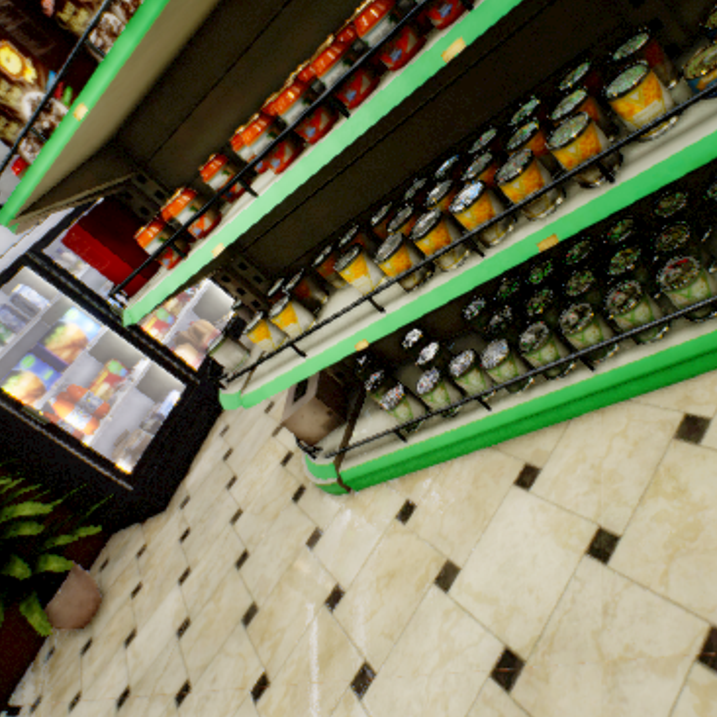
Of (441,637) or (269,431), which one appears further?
(269,431)

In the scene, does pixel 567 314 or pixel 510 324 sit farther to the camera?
pixel 510 324

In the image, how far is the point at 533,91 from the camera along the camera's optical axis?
79.5 inches

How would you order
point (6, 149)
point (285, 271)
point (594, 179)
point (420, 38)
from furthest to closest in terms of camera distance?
point (6, 149), point (285, 271), point (594, 179), point (420, 38)

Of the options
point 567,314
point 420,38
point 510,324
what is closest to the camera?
point 420,38

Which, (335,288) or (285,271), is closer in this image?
(335,288)

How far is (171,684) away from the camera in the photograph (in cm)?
336

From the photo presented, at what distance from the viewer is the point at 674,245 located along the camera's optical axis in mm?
1939

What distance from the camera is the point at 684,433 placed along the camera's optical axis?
190 cm

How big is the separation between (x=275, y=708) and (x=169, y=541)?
2169 mm

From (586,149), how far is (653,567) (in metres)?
1.14

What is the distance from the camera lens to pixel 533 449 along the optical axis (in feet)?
7.79

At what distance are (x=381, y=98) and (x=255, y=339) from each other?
4.87ft

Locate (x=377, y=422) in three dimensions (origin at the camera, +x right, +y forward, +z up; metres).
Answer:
(0.10, 3.09, -0.28)

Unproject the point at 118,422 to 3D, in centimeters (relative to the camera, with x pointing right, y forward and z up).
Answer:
(-203, 574, -48)

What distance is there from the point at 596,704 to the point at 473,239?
132 centimetres

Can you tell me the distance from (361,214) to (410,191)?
33cm

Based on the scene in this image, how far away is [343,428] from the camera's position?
333cm

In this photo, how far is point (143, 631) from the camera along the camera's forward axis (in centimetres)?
398

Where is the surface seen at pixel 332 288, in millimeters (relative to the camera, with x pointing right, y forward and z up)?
(-112, 2900, 342)

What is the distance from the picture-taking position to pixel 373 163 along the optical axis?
2438 mm

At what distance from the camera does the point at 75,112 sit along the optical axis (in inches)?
75.1

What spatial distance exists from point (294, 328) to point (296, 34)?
3.86ft
